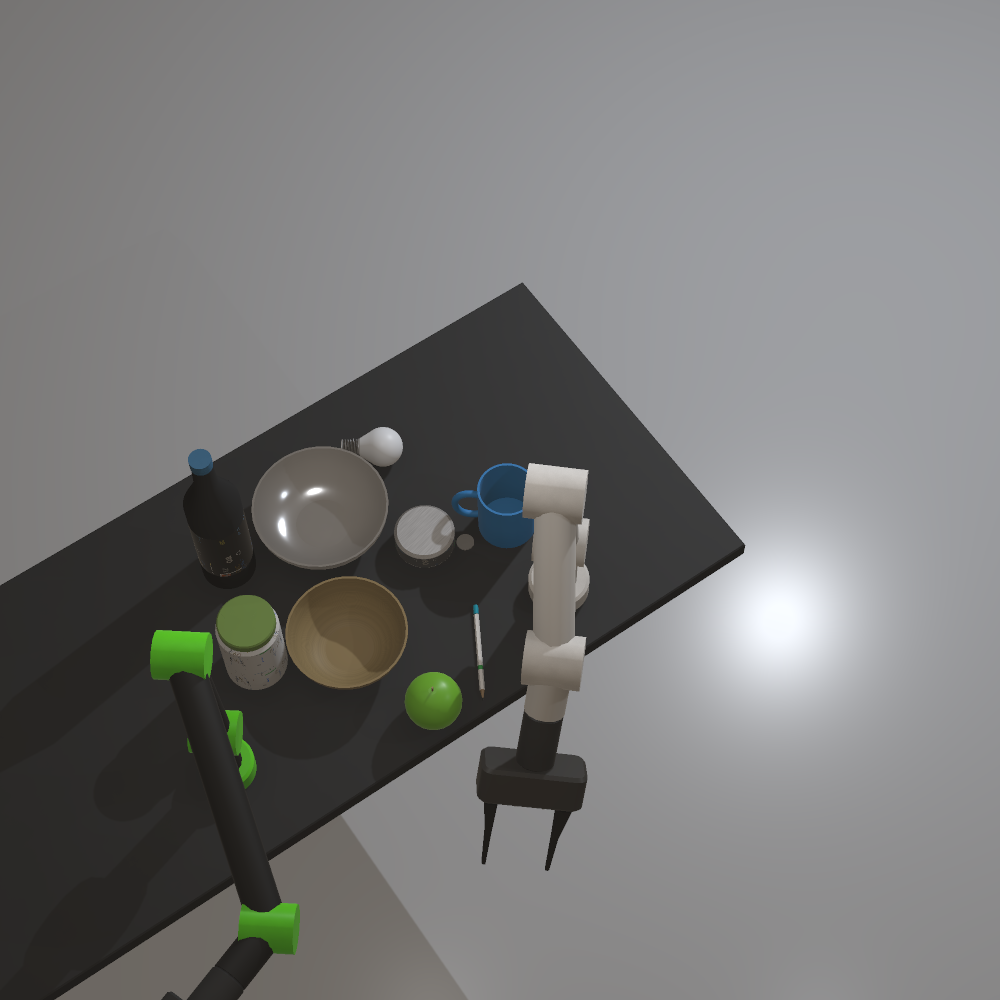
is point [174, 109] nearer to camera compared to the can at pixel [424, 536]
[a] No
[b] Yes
[a] No
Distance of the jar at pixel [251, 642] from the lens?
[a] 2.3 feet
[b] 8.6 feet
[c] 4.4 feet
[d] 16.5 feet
[b] 8.6 feet
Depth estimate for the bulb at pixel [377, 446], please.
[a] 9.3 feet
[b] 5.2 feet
[a] 9.3 feet
